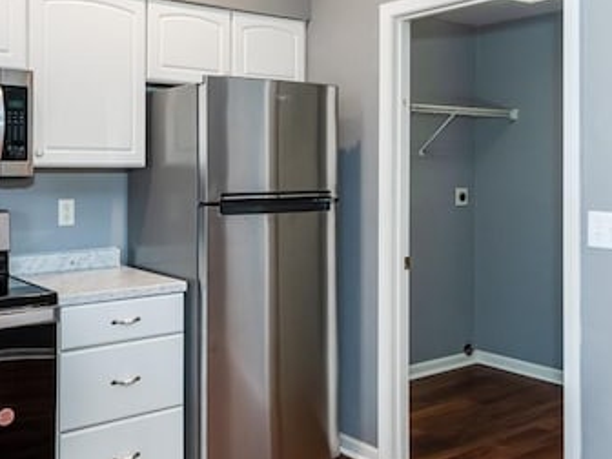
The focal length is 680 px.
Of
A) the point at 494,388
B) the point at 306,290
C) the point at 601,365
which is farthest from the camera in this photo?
the point at 494,388

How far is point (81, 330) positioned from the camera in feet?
8.08

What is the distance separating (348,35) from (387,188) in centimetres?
78

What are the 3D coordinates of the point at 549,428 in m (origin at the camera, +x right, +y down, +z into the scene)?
(1.27, 1.05, 3.85)

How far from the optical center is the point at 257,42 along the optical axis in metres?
3.32

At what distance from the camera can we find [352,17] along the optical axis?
330 centimetres

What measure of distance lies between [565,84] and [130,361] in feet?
6.20

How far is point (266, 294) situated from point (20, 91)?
128 centimetres

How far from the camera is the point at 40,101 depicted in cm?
258

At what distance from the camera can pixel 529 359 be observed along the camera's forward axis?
4864mm

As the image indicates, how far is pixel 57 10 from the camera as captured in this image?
2633mm

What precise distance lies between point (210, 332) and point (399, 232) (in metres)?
1.02

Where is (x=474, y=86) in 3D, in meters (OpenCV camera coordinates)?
(1.19, -1.03, 5.08)

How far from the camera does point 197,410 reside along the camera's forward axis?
2.77 m

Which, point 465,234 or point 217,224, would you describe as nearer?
point 217,224

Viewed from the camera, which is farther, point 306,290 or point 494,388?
point 494,388

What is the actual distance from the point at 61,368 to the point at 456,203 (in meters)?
3.29

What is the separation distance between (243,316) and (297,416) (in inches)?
21.9

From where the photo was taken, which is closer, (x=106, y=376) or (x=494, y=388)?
(x=106, y=376)

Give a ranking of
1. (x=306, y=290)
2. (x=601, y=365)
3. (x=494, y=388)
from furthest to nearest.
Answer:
(x=494, y=388)
(x=306, y=290)
(x=601, y=365)

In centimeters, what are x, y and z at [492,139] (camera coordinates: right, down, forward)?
(130, -64, 502)

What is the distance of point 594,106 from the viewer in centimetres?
244

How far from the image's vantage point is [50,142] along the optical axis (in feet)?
8.60
